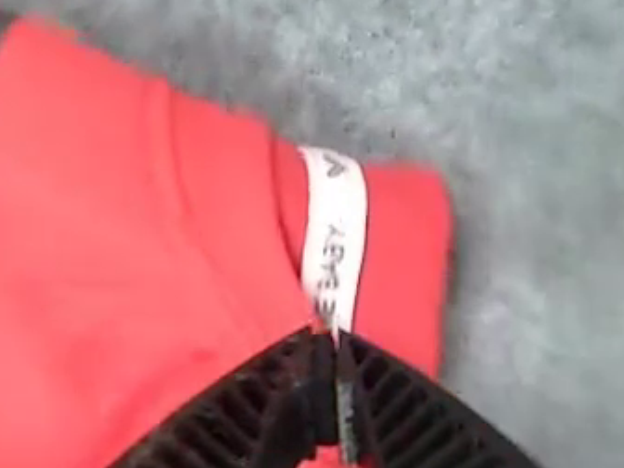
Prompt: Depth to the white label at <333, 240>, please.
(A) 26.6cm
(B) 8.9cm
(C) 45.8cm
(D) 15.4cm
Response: (D) 15.4cm

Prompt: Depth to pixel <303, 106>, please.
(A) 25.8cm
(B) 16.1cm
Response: (B) 16.1cm

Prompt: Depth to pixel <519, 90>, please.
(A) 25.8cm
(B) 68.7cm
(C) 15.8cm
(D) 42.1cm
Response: (C) 15.8cm

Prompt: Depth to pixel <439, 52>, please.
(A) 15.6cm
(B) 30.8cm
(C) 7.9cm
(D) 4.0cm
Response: (A) 15.6cm

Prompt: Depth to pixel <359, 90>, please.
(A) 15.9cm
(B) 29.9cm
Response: (A) 15.9cm

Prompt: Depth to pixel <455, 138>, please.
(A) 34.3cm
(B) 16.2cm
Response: (B) 16.2cm

